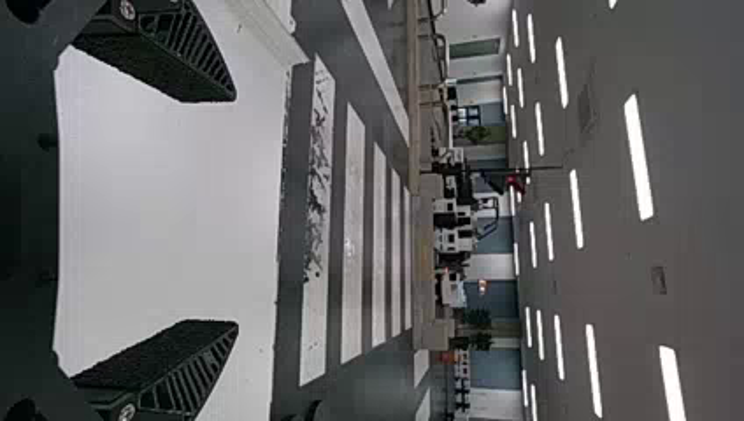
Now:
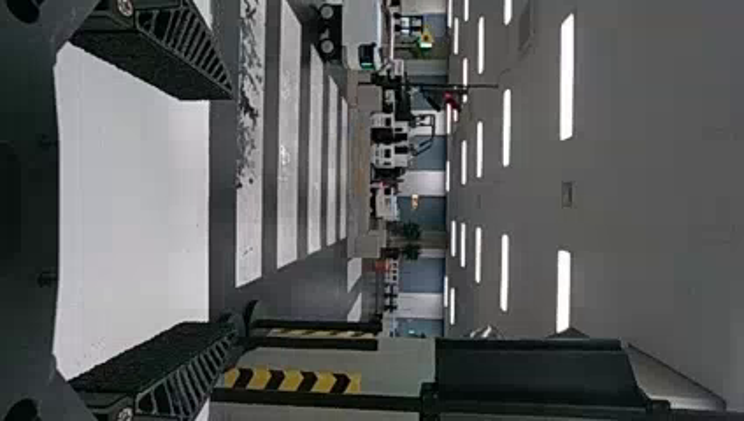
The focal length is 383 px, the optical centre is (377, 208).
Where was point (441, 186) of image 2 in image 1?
[509, 270]
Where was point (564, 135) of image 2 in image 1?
[644, 215]
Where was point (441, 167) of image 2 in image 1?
[508, 250]
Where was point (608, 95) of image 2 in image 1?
[690, 172]
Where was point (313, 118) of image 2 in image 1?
[376, 209]
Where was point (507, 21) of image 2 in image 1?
[565, 105]
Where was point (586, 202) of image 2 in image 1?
[685, 290]
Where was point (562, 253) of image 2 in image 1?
[664, 350]
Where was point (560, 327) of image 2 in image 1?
out of view
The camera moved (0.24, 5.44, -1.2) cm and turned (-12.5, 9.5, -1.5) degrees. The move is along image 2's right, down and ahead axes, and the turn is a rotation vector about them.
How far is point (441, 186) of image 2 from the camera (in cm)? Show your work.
In image 1: (509, 270)
Lens distortion: small
With the camera's turn undone = (509, 270) rotated by (12.5, -9.5, 1.5) degrees = (439, 187)
Disparity in x = 439 - 441 = -2 px, too small to triangulate
Depth by eye ≈ 1447.9 cm
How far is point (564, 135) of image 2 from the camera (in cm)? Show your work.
In image 1: (644, 215)
Lens distortion: small
With the camera's turn undone = (644, 215) rotated by (12.5, -9.5, 1.5) degrees = (563, 139)
Disparity in y = 139 - 135 = 4 px, too small to triangulate
Depth by eye ≈ 399.4 cm
